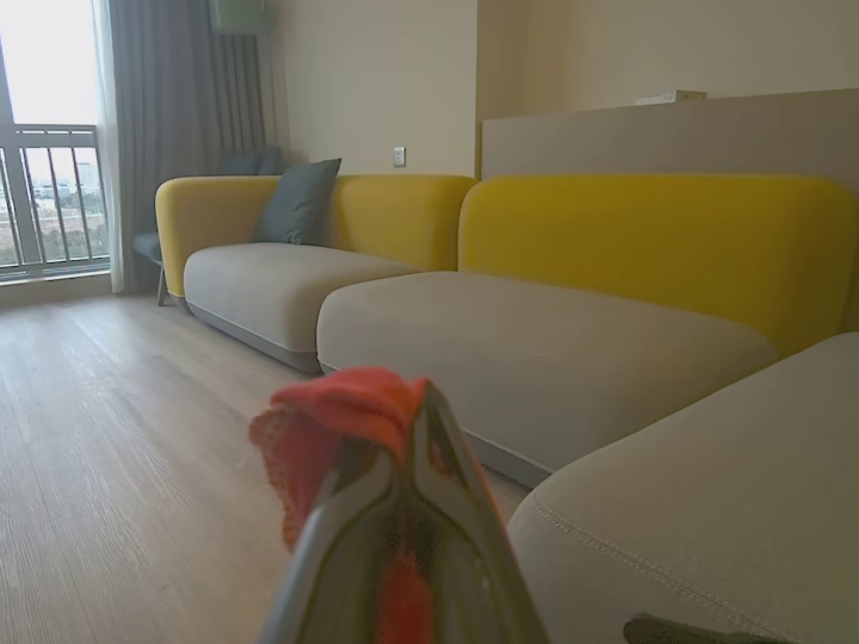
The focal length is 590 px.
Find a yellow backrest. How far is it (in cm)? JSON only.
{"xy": [723, 246], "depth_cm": 137.7}
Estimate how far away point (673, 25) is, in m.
2.02
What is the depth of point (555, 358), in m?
1.15
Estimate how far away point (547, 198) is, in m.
1.79
